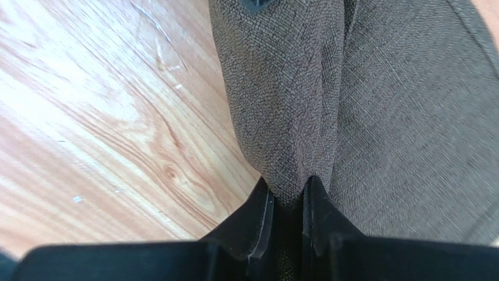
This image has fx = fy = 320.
the napkin near (406, 118) along-axis distance ahead of gripper	3.5 cm
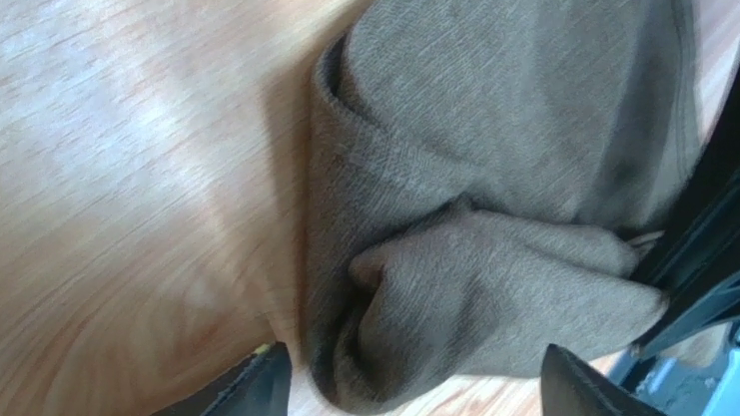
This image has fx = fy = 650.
the napkin near (488, 215) along-axis distance ahead of gripper	5.1 cm
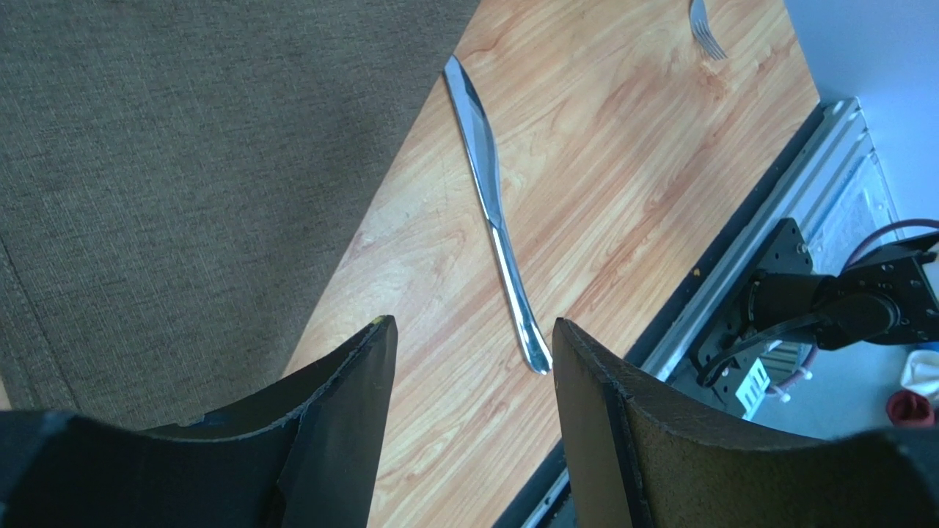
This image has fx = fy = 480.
the silver knife along-axis distance ahead of gripper	15.2 cm
